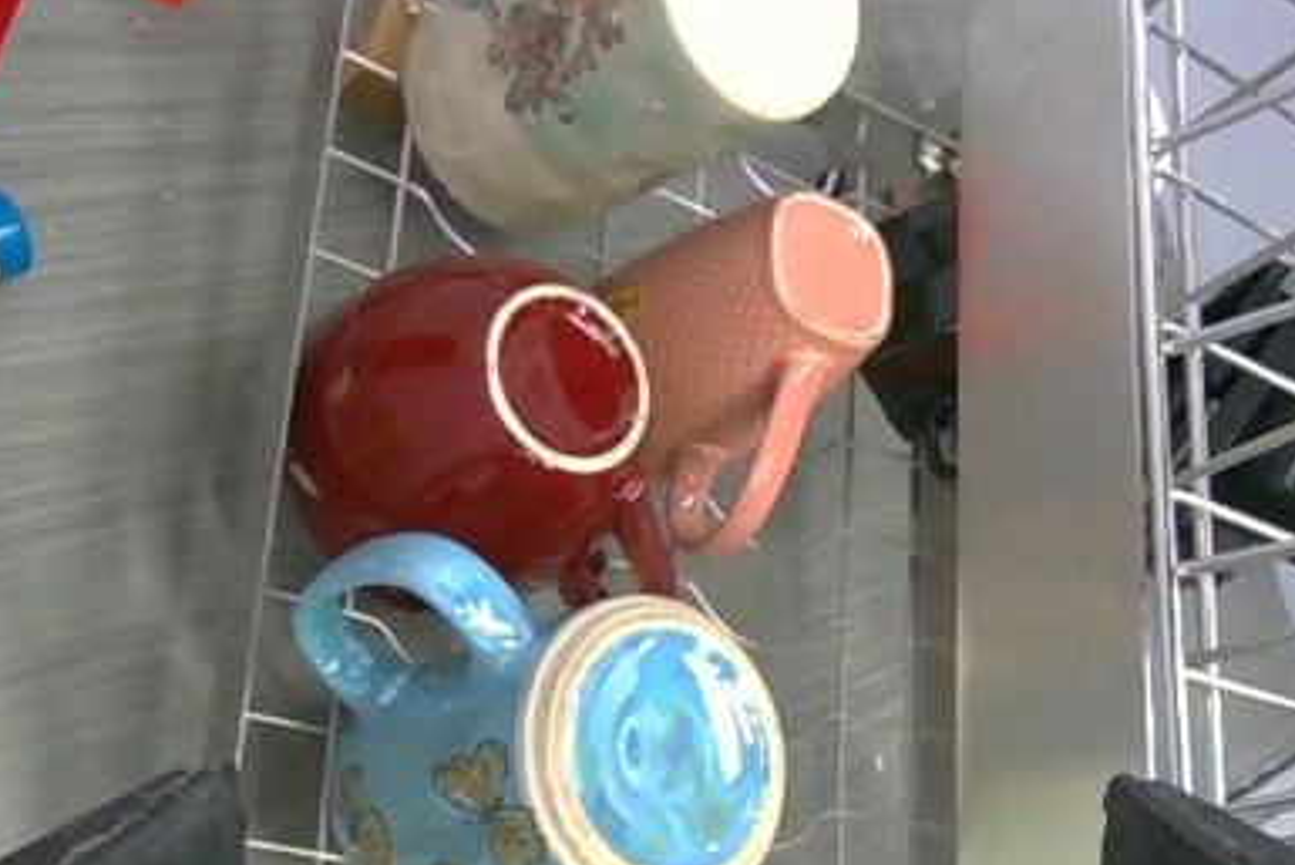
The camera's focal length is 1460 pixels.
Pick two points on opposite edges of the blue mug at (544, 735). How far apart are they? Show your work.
Real span ≈ 13.0 cm
Edge pixels: (338, 735), (782, 735)
Span in the image = 782 − 338 = 444 px
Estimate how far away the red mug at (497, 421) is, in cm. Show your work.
Real span ≈ 10.2 cm
Edge pixels: (297, 381), (637, 449)
Span in the image = √((637 − 297)² + (449 − 381)²) = 347 px
Depth = focal length × real span ÷ span in the image = 1460 × 10.2 ÷ 347 = 42.9 cm
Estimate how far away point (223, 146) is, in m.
0.507
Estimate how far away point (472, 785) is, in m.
0.370
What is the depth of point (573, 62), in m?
0.424
